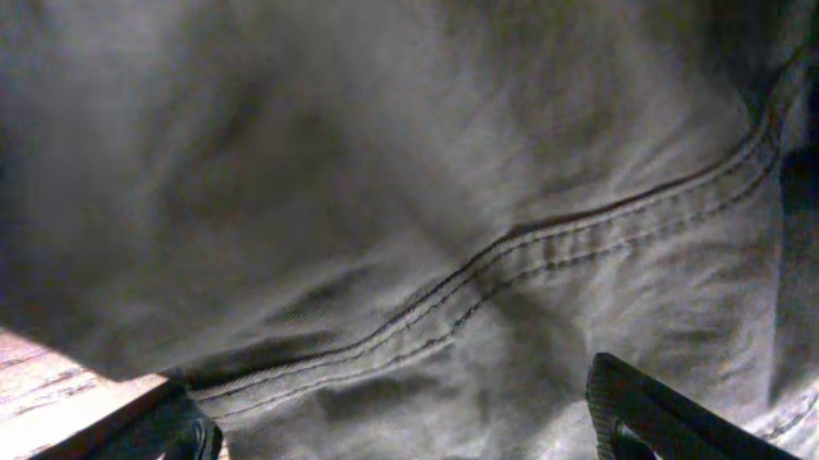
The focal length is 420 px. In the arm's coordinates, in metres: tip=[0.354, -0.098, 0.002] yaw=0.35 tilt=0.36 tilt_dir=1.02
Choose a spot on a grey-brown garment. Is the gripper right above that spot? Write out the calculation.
Grey-brown garment: at (367, 203)
Where the gripper would land: (390, 345)
Error right in the image ~ -0.006 m
Error up in the image ~ 0.037 m
Image right, in the arm's axes = (cos(yaw), sin(yaw)) = (cos(0.35), sin(0.35)) = (0.939, 0.343)
Image up, in the arm's axes = (-sin(yaw), cos(yaw)) = (-0.343, 0.939)
Move = error right * image right + error up * image up = -0.006 * (0.939, 0.343) + 0.037 * (-0.343, 0.939) = (-0.018, 0.033) m
New position = tip + move = (0.354, -0.098) + (-0.018, 0.033) = (0.336, -0.065) m
Length of the move = sqrt((-0.018)**2 + 0.033**2) = 0.038 m
Lined up (within 0.02 m)? 0.038 >= 0.02, so no
